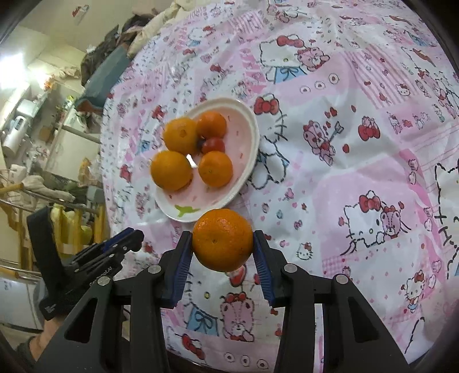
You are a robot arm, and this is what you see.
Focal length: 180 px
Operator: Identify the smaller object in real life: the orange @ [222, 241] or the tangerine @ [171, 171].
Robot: orange
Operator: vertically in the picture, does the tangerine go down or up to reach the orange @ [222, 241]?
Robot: down
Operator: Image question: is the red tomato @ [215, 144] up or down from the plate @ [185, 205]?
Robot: up
